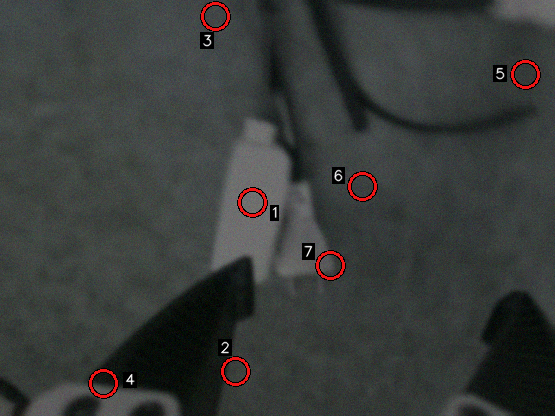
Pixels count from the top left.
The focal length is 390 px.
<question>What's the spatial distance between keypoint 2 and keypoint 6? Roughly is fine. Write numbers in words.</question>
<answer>four inches</answer>
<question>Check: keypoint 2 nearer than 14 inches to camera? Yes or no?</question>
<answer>yes</answer>
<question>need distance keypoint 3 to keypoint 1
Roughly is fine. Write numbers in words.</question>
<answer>three inches</answer>
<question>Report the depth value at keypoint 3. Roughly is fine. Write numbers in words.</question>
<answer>six inches</answer>
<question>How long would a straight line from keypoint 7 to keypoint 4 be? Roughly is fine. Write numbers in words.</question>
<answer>four inches</answer>
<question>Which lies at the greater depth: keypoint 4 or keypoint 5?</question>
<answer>keypoint 5</answer>
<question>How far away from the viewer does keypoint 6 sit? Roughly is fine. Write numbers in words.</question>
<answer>seven inches</answer>
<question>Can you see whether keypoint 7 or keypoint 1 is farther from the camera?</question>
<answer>keypoint 7</answer>
